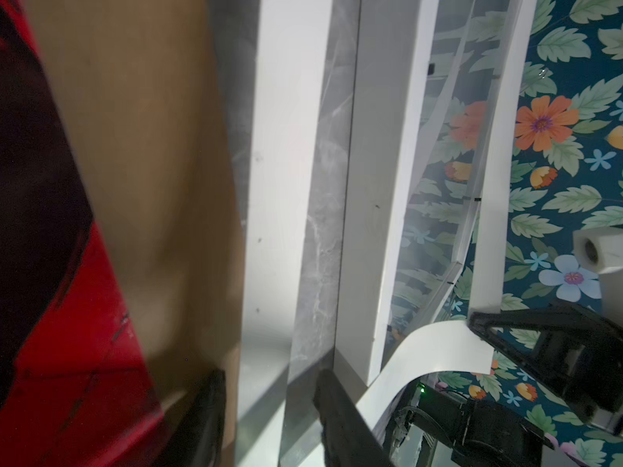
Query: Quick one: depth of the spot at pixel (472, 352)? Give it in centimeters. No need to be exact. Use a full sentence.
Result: The distance from the camera to the spot at pixel (472, 352) is 28 cm.
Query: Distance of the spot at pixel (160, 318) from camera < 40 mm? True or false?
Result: False
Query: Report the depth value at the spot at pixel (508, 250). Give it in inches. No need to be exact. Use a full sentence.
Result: The spot at pixel (508, 250) lies at roughly 24 in from the camera.
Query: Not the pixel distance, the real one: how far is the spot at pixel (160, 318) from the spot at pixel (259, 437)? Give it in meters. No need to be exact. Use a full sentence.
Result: As the crow flies, the spot at pixel (160, 318) to the spot at pixel (259, 437) is 0.06 m.
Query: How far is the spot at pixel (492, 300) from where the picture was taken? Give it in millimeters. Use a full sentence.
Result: The range from the camera to the spot at pixel (492, 300) is 272 mm.
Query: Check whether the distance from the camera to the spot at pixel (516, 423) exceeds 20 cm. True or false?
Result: True
